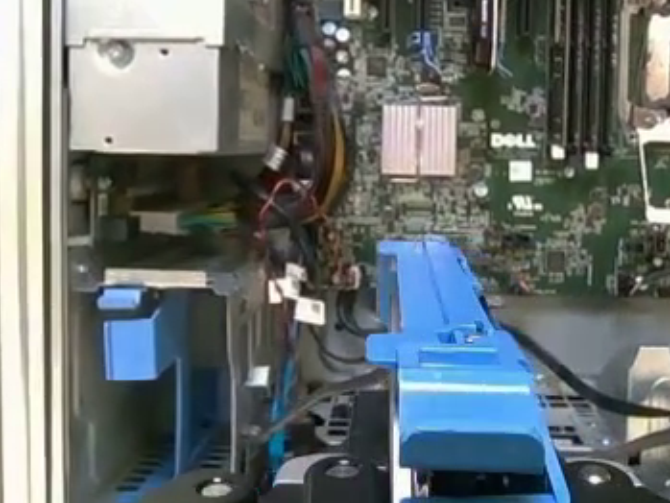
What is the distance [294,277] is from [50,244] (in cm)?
13.6

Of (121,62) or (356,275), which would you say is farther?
(356,275)

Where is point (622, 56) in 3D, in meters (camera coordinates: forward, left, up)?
(0.436, -0.172, 0.116)

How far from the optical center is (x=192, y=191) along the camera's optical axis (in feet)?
1.423

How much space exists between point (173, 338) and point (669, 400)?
0.802 feet

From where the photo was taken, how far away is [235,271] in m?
0.360

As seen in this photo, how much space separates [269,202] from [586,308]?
215 mm

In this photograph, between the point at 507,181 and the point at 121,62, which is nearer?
the point at 121,62

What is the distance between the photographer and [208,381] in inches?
16.00

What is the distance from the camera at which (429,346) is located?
5.02 inches

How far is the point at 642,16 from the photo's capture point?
0.433 metres

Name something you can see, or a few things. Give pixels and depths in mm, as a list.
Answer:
- motherboard [573,47]: 435 mm

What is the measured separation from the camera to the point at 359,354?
0.483 m

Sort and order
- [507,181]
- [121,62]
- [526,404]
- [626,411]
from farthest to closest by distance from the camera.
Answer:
[507,181] > [626,411] > [121,62] > [526,404]

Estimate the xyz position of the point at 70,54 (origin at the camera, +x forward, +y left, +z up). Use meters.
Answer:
(0.317, 0.110, 0.082)

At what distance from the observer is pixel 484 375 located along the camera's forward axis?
4.45 inches

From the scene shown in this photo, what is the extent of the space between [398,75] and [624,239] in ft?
0.554

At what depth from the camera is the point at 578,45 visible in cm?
43.6
